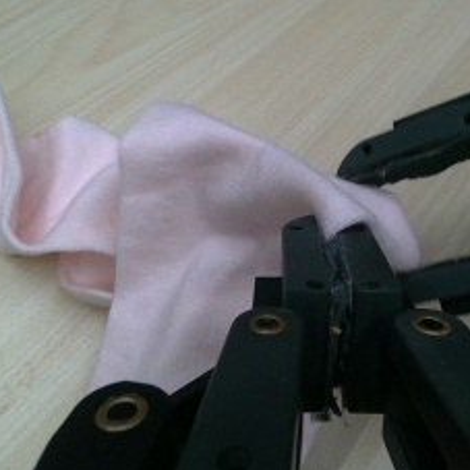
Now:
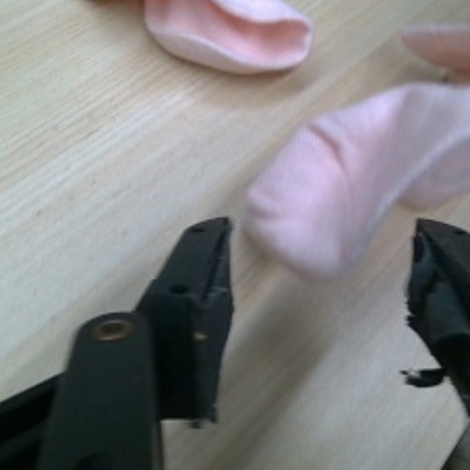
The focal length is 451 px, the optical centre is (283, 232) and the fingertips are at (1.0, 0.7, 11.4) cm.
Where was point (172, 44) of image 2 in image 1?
[84, 296]
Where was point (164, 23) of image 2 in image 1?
[76, 281]
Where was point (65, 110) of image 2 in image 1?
out of view
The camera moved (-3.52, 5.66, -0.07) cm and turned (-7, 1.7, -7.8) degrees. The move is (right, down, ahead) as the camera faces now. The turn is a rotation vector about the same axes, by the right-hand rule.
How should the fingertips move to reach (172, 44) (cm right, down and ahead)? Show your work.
Same point in image 1: (84, 296)
Lens distortion: small
Corrected for the turn = (84, 296) rotated by (7, -1.7, 7.8) degrees = (66, 213)
Disparity in y = 213 − 44 = 169 px
Pixels from centre = 213 − 232 = -19 px
Depth = (focal length × move down − pixels from centre × move ahead) ÷ disparity = (451 × 5.66 − (-19) × (-0.07)) ÷ 169 = (2552.66 − 1.33) ÷ 169 = 2551.33 ÷ 169 = 15.1 cm
Right of the camera = (x − centre x) × depth ÷ focal length = (172 − 283) × 15.1 ÷ 451 = -3.7 cm
Down from the camera = (y − centre y) × depth ÷ focal length = (44 − 232) × 15.1 ÷ 451 = -6.3 cm
From the fingertips = (right, down, depth) − fingertips = (-3.7, -6.3, 15.1) − (1.0, 0.7, 11.4) = (-4.7, -7.0, 3.7) cm
Between the fingers? no
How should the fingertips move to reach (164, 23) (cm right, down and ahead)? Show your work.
Same point in image 1: (76, 281)
Lens distortion: small
Corrected for the turn = (76, 281) rotated by (7, -1.7, 7.8) degrees = (59, 196)
Disparity in y = 196 − 23 = 173 px
Pixels from centre = 196 − 232 = -36 px
Depth = (focal length × move down − pixels from centre × move ahead) ÷ disparity = (451 × 5.66 − (-36) × (-0.07)) ÷ 173 = (2552.66 − 2.52) ÷ 173 = 2550.14 ÷ 173 = 14.7 cm
Right of the camera = (x − centre x) × depth ÷ focal length = (164 − 283) × 14.7 ÷ 451 = -3.9 cm
Down from the camera = (y − centre y) × depth ÷ focal length = (23 − 232) × 14.7 ÷ 451 = -6.8 cm
From the fingertips = (right, down, depth) − fingertips = (-3.9, -6.8, 14.7) − (1.0, 0.7, 11.4) = (-4.9, -7.5, 3.3) cm
Between the fingers? no
